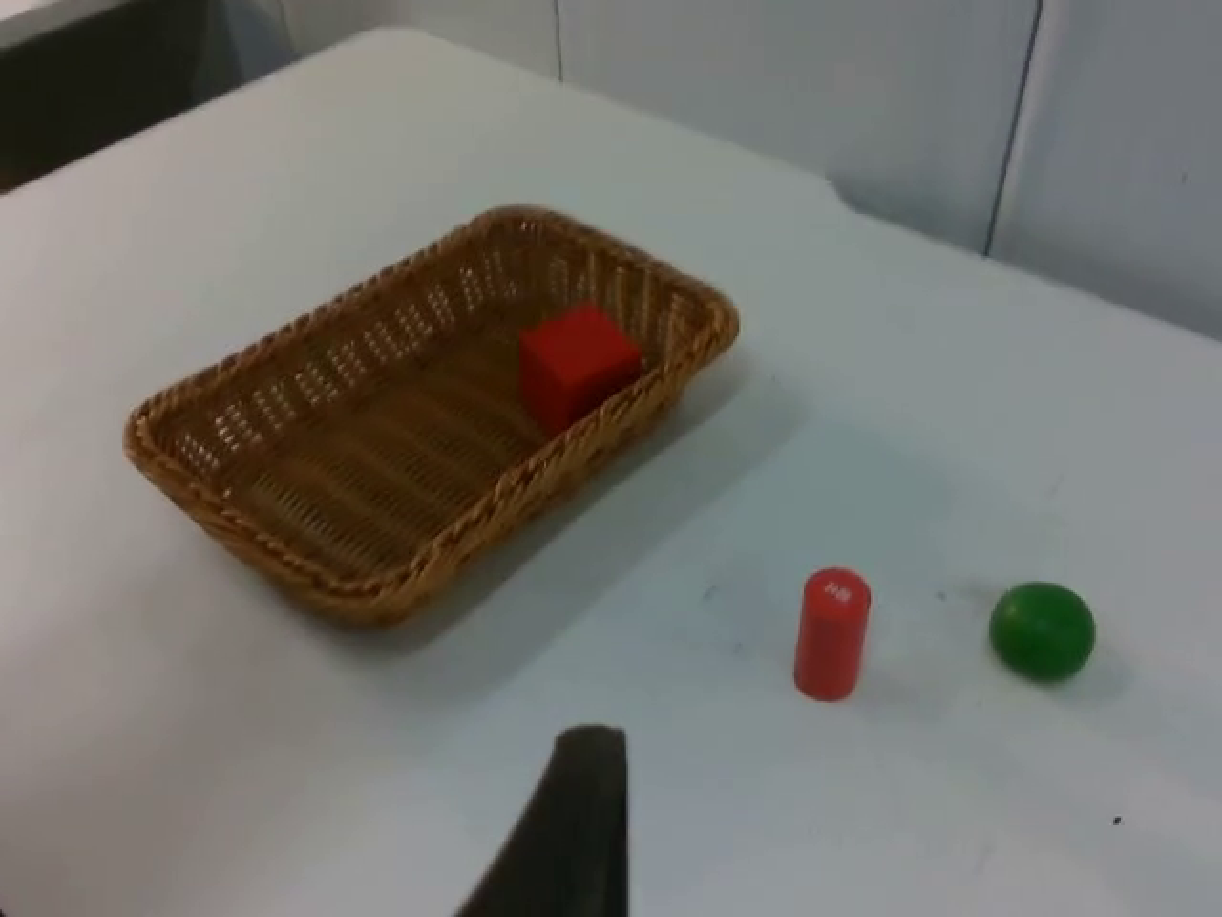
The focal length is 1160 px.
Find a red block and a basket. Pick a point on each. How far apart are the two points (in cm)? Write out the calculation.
Red block: at (579, 358), depth: about 60.6 cm
Basket: at (363, 449), depth: about 63.8 cm
Offset across the image: about 12.8 cm
Depth offset = 63.8 - 60.6 = 3.2 cm
Total distance = sqrt(offset across the image^2 + depth offset^2) = sqrt(12.8^2 + 3.2^2) = 13.2 cm
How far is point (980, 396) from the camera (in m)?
0.677
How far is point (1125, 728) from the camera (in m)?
0.510
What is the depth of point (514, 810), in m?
0.490
